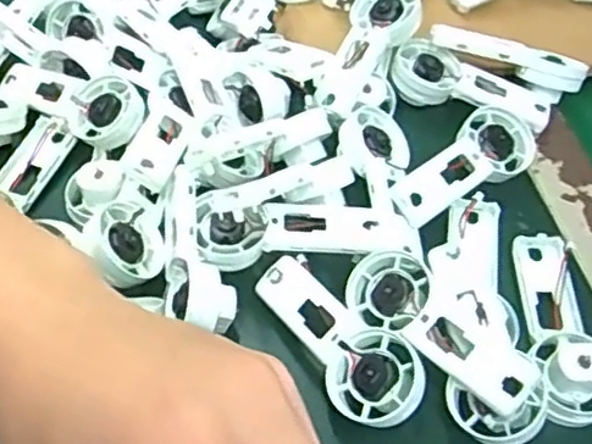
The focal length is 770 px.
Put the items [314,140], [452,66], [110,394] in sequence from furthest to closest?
[452,66]
[314,140]
[110,394]

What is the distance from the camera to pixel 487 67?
0.454m

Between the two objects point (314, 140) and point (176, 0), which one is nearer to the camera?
point (314, 140)

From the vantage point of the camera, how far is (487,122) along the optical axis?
16.46 inches

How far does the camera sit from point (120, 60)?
457 mm

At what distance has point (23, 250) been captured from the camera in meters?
0.247

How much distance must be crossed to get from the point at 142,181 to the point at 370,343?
0.443 ft

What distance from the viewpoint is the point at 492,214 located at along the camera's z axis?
0.398m

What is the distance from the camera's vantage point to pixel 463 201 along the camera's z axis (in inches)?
15.56

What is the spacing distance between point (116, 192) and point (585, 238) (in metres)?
0.246

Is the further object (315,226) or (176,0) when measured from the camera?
(176,0)

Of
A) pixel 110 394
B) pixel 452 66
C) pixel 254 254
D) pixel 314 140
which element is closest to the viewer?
pixel 110 394

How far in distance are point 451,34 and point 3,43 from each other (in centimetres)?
26.4

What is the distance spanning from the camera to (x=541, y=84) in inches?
17.79

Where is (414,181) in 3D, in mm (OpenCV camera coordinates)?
(60, -21, 389)

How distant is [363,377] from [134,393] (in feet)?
0.504

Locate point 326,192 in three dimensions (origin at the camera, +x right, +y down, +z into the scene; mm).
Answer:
(15, -15, 383)

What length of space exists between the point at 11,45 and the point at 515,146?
0.294m

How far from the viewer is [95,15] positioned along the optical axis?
18.02 inches

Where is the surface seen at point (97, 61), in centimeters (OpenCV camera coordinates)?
(-11.2, -9.0, 42.8)

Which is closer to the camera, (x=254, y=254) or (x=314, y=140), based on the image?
(x=254, y=254)

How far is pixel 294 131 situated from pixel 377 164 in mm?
46

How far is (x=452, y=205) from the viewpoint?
0.390m
